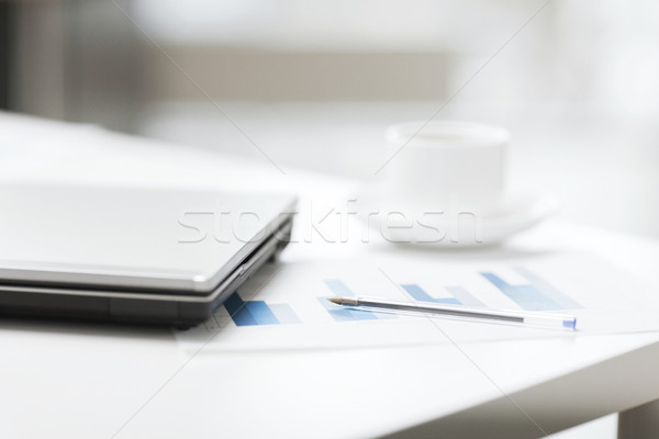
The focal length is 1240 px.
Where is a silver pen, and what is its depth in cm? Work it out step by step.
Pixel: (460, 313)
Edges: (328, 300), (574, 324)
Size in pixels = sqrt((574 - 328)^2 + (324 - 300)^2) = 247 px
Real size ≈ 14.0 cm
Distance = focal length * real size / size in pixels = 1240 * 14.0 / 247 = 70.3 cm
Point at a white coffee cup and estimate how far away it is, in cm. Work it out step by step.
Pixel: (447, 164)
Edges: (390, 160), (503, 167)
Size in pixels = sqrt((503 - 390)^2 + (167 - 160)^2) = 113 px
Real size ≈ 8.1 cm
Distance = focal length * real size / size in pixels = 1240 * 8.1 / 113 = 88.9 cm
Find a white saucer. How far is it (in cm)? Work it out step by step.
Pixel: (447, 223)
Edges: (357, 214), (555, 212)
Size in pixels = sqrt((555 - 357)^2 + (214 - 212)^2) = 198 px
Real size ≈ 14.1 cm
Distance = focal length * real size / size in pixels = 1240 * 14.1 / 198 = 88.3 cm
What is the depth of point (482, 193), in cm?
89.2
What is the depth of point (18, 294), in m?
0.683
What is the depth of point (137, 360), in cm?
65.1
